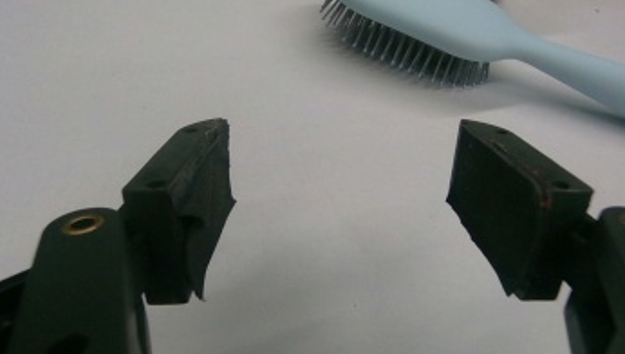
closest to lens, pixel (268, 206) or pixel (531, 93)	pixel (268, 206)
pixel (373, 268) depth estimate	15.3 cm
point-to-point distance pixel (481, 158)–pixel (373, 268)	7.2 cm
measured depth of pixel (477, 149)	9.8 cm
